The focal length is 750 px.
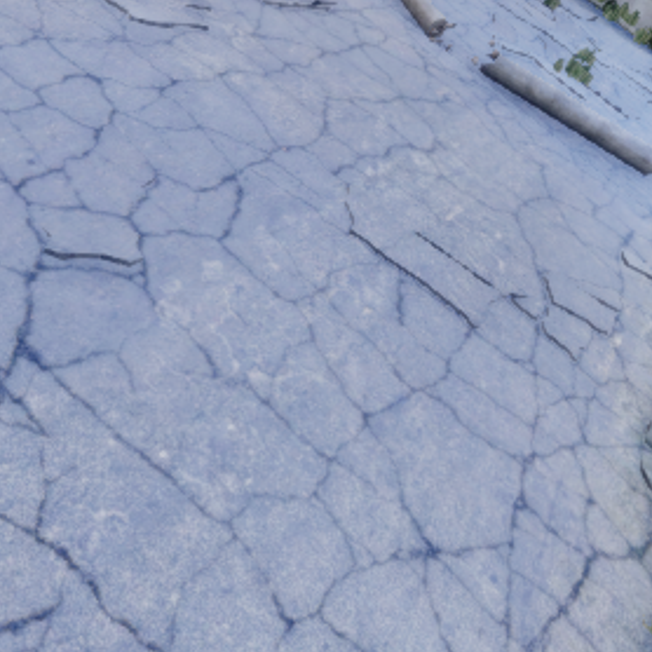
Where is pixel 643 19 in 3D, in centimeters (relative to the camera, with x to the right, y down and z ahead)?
(787, -754, 1677)

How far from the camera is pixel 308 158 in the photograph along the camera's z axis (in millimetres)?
6911

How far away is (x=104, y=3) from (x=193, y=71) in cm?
112

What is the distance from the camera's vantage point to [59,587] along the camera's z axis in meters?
3.87

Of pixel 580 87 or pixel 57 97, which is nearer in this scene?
pixel 57 97

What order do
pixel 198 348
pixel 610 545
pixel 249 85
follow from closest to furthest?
pixel 198 348 < pixel 610 545 < pixel 249 85

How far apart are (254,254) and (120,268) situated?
105 cm

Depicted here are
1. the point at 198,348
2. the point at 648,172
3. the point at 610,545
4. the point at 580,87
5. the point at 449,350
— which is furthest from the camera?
the point at 580,87

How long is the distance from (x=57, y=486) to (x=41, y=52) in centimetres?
375

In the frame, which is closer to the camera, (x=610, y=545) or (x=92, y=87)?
(x=610, y=545)

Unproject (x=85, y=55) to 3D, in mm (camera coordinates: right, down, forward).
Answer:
(-2069, -2369, 6359)

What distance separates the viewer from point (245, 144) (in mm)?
6599

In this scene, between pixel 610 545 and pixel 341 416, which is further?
pixel 610 545

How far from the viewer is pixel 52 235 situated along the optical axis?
4.99 metres

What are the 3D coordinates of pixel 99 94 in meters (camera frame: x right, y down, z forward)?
(-1.85, -1.93, 6.11)

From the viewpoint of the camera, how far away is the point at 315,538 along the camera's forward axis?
4588 mm

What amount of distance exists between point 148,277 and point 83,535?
173 cm

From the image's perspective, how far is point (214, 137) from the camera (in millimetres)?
6462

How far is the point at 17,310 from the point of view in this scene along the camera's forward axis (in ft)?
15.1

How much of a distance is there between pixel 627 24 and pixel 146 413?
54.4ft

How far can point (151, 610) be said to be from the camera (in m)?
3.98

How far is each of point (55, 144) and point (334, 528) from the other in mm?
3314

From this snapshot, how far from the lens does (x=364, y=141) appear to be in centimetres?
757
